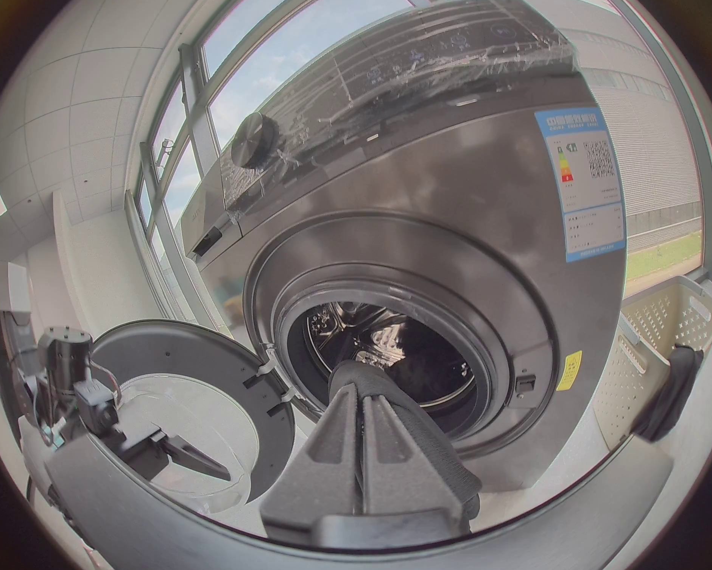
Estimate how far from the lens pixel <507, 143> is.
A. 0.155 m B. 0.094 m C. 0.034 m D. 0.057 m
B
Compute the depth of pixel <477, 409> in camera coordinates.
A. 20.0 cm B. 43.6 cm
A
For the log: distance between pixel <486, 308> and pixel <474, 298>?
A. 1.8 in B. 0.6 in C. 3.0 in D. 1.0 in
B
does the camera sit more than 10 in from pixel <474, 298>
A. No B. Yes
A
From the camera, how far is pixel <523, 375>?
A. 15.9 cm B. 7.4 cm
A
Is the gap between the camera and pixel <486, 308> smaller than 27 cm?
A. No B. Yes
B
